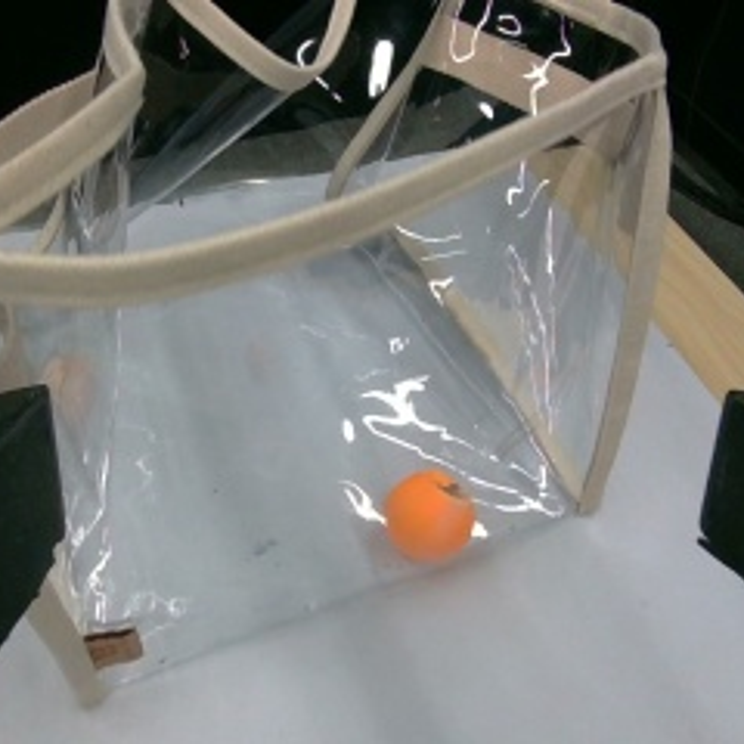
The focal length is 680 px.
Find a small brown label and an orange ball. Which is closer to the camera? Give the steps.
Small brown label: pixel (119, 643), depth ≈ 23.6 cm
Orange ball: pixel (429, 503), depth ≈ 29.8 cm
Depths: 23.6 < 29.8
Closer to the camera: small brown label
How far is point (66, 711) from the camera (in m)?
0.266
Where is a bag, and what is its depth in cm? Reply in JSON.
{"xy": [351, 323], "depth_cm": 39.0}
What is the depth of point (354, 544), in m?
0.314
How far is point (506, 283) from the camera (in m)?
0.412
